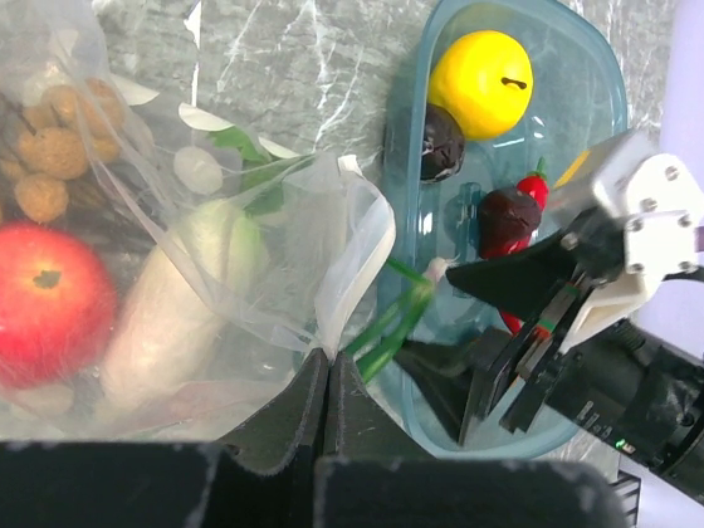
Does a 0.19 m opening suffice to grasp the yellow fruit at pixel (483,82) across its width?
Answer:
Yes.
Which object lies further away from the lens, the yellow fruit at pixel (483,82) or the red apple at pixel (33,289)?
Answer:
The yellow fruit.
